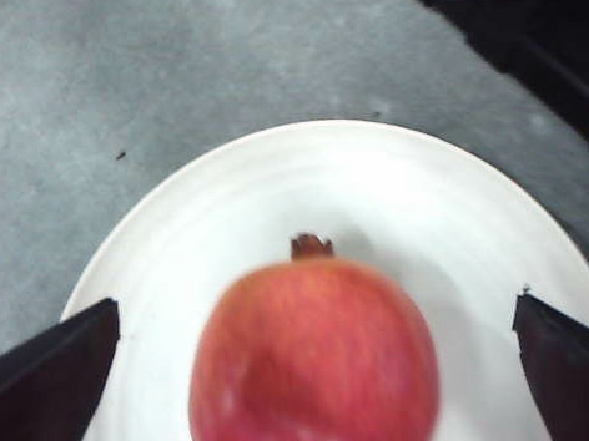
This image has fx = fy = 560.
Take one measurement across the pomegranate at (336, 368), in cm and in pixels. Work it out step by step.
Physical span ≈ 6.9 cm
Opposite edges: (194, 368), (437, 368)
Span in the image = 437 - 194 = 243 px
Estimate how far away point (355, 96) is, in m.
0.251
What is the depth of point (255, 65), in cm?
26.6
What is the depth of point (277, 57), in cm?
26.5
